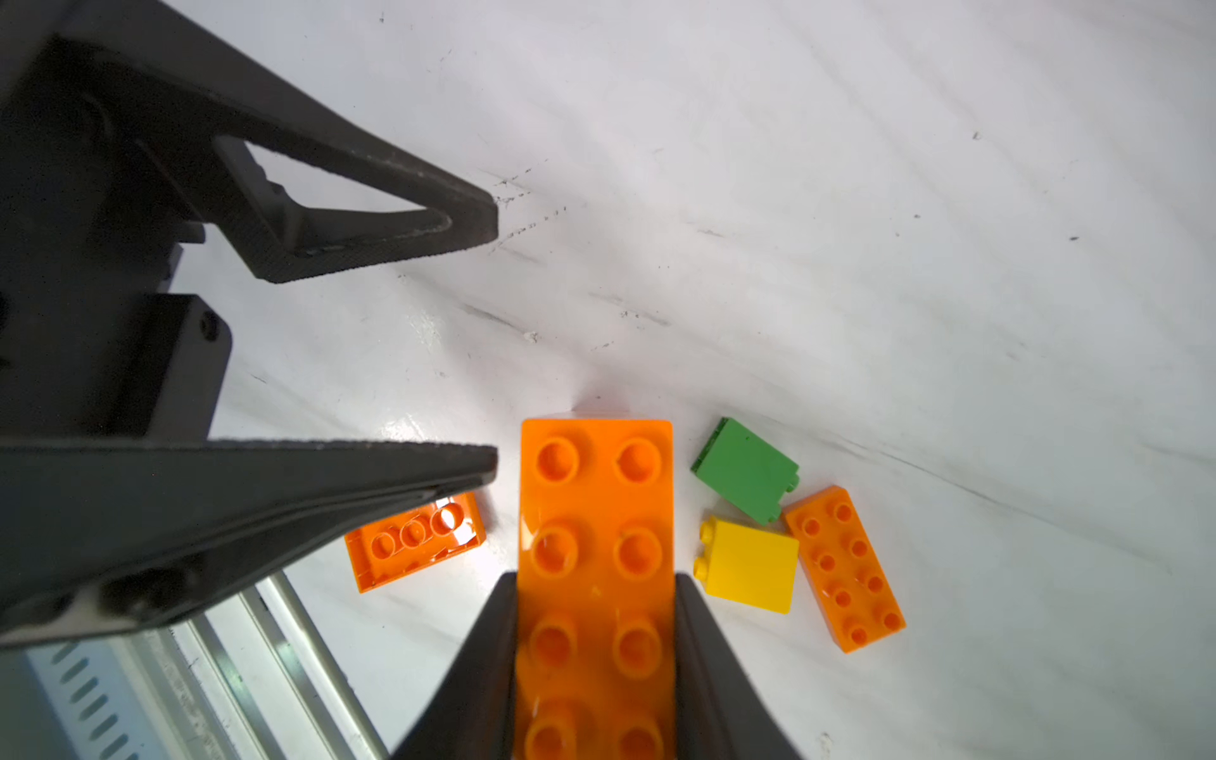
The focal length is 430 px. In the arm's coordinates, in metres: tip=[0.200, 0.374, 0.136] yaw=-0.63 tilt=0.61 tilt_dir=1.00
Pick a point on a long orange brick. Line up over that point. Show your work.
Long orange brick: at (595, 500)
Going straight down, the gripper lands at: (596, 606)
Error right in the picture ≈ 0.000 m
Error up in the picture ≈ 0.024 m
Picture right, in the arm's axes = (cos(yaw), sin(yaw)) = (cos(-0.63), sin(-0.63)) = (0.808, -0.589)
Picture up, in the arm's axes = (-sin(yaw), cos(yaw)) = (0.589, 0.808)
Move = error right × picture right + error up × picture up = 0.000 × (0.808, -0.589) + 0.024 × (0.589, 0.808) = (0.014, 0.019) m
New position = tip + move = (0.200, 0.374) + (0.014, 0.019) = (0.214, 0.393) m
Length of the move = √(0.014² + 0.019²) = 0.024 m
Lined up already (within 0.02 m)? 0.024 ≥ 0.02, so no
